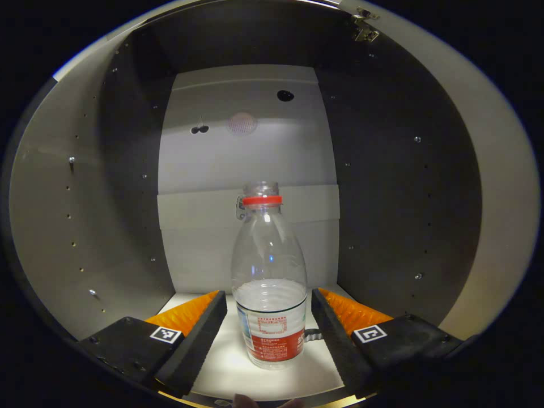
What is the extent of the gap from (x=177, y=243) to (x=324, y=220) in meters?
0.295

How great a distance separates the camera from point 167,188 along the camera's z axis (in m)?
0.310

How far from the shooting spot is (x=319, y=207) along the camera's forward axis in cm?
34.1

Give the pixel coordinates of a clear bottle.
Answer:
[270, 283]

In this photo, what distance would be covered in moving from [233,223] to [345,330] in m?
0.278

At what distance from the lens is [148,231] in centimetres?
26.4

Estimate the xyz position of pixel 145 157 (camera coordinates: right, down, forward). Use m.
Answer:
(-0.229, -0.098, 0.260)

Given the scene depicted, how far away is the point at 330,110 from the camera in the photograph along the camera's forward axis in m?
0.329

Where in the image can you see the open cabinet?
(76,186)

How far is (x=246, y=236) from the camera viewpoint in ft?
0.440

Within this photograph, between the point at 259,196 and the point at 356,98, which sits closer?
the point at 259,196

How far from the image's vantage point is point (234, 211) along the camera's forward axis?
0.324m

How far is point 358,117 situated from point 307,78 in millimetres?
243

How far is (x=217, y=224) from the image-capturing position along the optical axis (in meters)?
0.321

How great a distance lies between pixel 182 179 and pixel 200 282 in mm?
241

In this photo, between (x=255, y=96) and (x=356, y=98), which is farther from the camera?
(x=255, y=96)

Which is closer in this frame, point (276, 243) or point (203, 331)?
point (203, 331)

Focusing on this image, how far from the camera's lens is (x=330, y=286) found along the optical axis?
1.141 feet

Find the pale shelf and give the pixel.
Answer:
(224, 362)

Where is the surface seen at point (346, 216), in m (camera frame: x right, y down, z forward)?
(0.139, 0.025, 0.317)
